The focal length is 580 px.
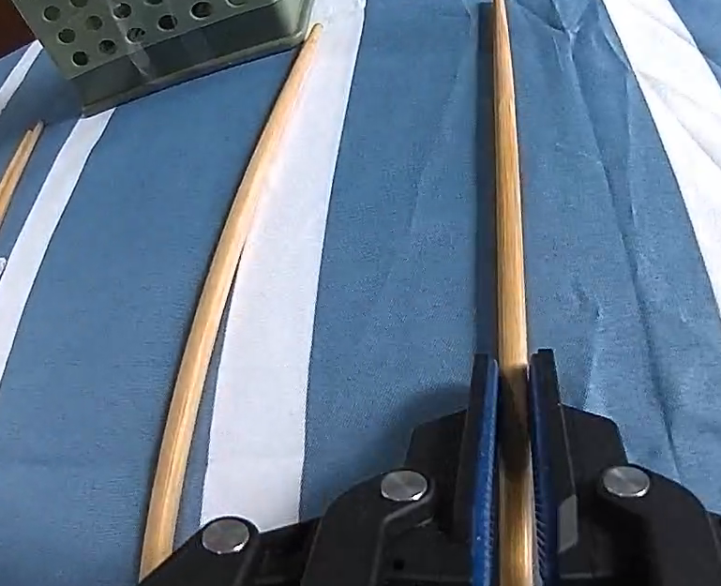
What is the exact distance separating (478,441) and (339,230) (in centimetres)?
9.6

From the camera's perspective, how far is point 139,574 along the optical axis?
0.136 metres

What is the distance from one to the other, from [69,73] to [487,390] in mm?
263

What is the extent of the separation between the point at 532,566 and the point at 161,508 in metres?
0.092

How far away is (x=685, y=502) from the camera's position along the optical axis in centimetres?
6.9

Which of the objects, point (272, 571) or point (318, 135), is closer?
point (272, 571)

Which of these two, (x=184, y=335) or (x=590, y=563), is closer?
(x=590, y=563)

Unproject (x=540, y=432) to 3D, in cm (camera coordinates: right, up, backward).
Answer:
(3.0, -2.4, -9.4)

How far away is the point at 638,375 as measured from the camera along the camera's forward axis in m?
0.122

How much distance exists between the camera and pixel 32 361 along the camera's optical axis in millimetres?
192

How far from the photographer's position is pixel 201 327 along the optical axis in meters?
0.167

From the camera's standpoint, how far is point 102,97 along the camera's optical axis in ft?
0.888

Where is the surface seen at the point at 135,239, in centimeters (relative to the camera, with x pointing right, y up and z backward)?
(-8.5, 1.7, -20.5)

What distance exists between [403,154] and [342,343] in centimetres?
6.8

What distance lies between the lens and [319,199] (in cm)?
18.5

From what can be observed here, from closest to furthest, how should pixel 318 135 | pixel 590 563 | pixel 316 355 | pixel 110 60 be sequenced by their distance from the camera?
pixel 590 563 → pixel 316 355 → pixel 318 135 → pixel 110 60

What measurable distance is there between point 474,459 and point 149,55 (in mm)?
243

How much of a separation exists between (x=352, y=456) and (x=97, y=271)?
126 millimetres

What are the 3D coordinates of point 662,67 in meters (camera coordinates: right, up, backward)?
(0.103, 0.079, -0.172)

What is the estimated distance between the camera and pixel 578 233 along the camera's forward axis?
0.148 meters

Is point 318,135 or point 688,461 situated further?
point 318,135

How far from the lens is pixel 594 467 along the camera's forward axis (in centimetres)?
8.4

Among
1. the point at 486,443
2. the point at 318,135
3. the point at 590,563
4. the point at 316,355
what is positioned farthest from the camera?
the point at 318,135
